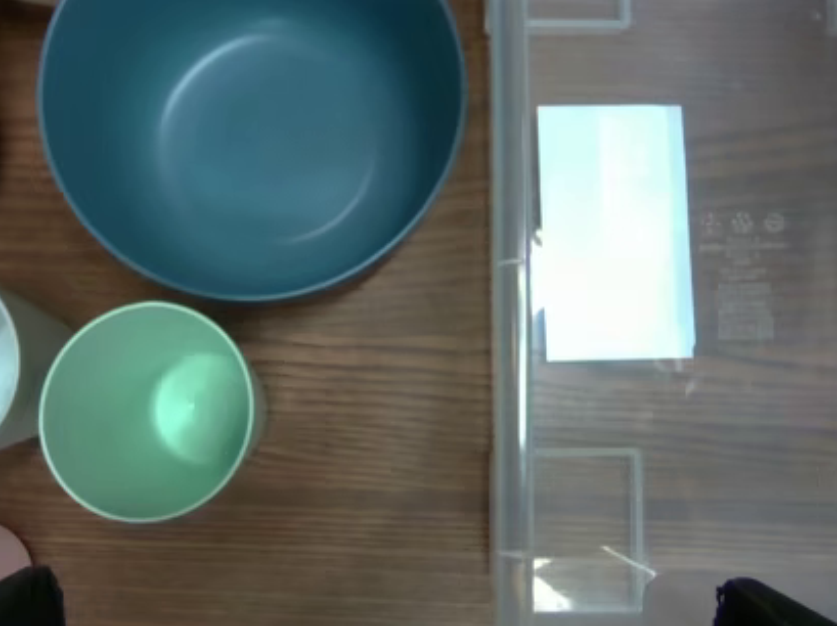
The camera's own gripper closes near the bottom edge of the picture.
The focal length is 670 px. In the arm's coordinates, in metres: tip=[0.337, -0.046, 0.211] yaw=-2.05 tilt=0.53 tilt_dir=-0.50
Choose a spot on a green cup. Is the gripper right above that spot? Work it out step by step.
Green cup: at (152, 401)
Going straight down, the gripper lands at: (385, 472)
Error right in the picture ~ -0.109 m
Error up in the picture ~ 0.032 m
Picture right, in the arm's axes = (cos(yaw), sin(yaw)) = (cos(-2.05), sin(-2.05)) = (-0.461, -0.887)
Picture up, in the arm's axes = (-sin(yaw), cos(yaw)) = (0.887, -0.461)
Move = error right * picture right + error up * picture up = -0.109 * (-0.461, -0.887) + 0.032 * (0.887, -0.461) = (0.079, 0.082) m
New position = tip + move = (0.337, -0.046) + (0.079, 0.082) = (0.416, 0.036) m
Distance to move = sqrt(0.079**2 + 0.082**2) = 0.114 m
Lined up (within 0.02 m)? 0.114 >= 0.02, so no
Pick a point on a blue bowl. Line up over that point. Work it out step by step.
Blue bowl: at (252, 115)
Going straight down, the gripper lands at: (385, 472)
Error right in the picture ~ -0.066 m
Error up in the picture ~ 0.172 m
Picture right, in the arm's axes = (cos(yaw), sin(yaw)) = (cos(-2.05), sin(-2.05)) = (-0.461, -0.887)
Picture up, in the arm's axes = (-sin(yaw), cos(yaw)) = (0.887, -0.461)
Move = error right * picture right + error up * picture up = -0.066 * (-0.461, -0.887) + 0.172 * (0.887, -0.461) = (0.183, -0.021) m
New position = tip + move = (0.337, -0.046) + (0.183, -0.021) = (0.520, -0.067) m
Distance to move = sqrt(0.183**2 + (-0.021)**2) = 0.184 m
Already lined up (within 0.02 m)? 0.184 >= 0.02, so no
